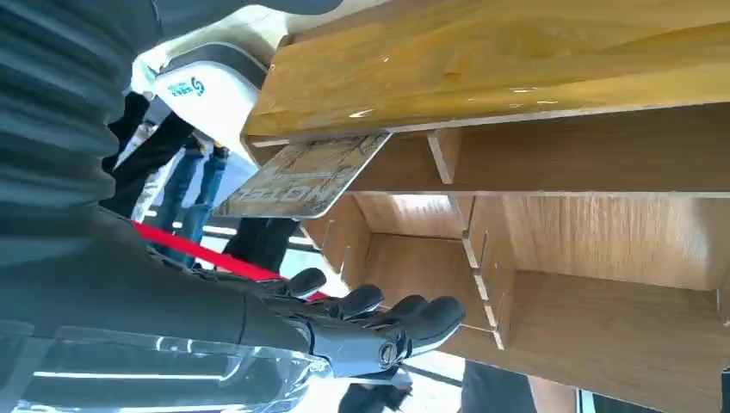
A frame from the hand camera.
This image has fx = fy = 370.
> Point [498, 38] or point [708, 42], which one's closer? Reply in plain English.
Checking point [708, 42] against point [498, 38], the one with less depth is point [708, 42].
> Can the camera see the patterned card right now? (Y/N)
Y
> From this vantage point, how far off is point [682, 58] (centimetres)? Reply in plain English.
Judging by eye, point [682, 58] is 9.0 cm from the camera.
